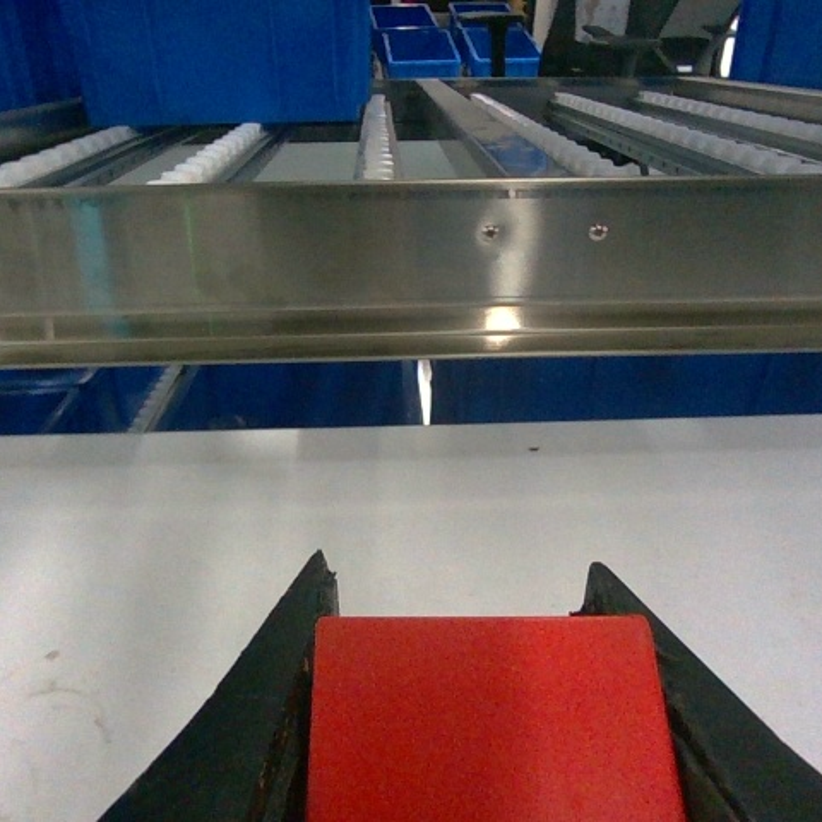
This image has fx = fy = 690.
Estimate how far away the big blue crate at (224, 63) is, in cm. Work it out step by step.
Real size ≈ 32.7 cm
Opposite edges: (77, 63), (369, 63)
Size in the image = 369 − 77 = 292 px
Depth = focal length × real size / size in the image = 690 × 32.7 / 292 = 77.3 cm
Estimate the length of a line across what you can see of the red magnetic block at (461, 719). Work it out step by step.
Real size ≈ 3.7 cm
Opposite edges: (312, 719), (665, 719)
Size in the image = 665 − 312 = 353 px
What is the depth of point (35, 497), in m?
0.431
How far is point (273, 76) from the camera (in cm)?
77.8
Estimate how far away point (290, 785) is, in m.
0.073
